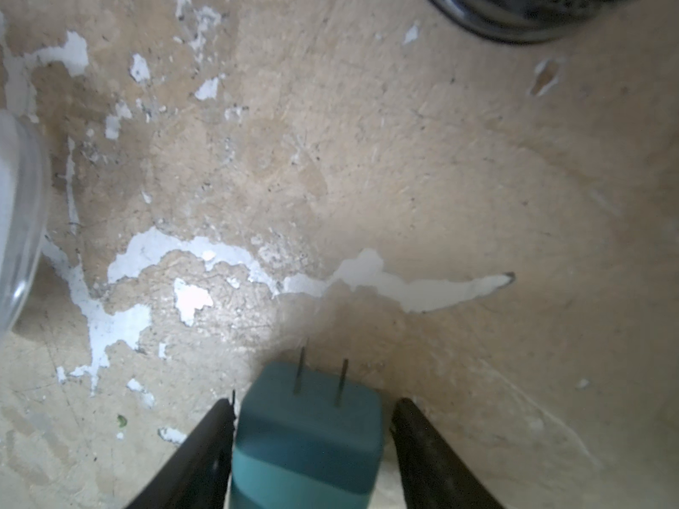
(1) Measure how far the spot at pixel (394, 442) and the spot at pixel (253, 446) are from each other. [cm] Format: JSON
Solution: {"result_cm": 5.1}
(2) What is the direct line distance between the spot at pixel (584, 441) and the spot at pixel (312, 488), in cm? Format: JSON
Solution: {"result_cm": 8.6}
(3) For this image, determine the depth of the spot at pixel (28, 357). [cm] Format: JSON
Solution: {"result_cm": 11.3}
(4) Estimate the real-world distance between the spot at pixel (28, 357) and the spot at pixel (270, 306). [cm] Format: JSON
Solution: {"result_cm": 11.7}
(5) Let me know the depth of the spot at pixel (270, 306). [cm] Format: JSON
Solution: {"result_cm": 10.0}
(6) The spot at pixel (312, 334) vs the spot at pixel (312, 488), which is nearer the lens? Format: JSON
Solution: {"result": "spot at pixel (312, 488)"}
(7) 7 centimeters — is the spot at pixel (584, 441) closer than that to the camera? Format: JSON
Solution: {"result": false}
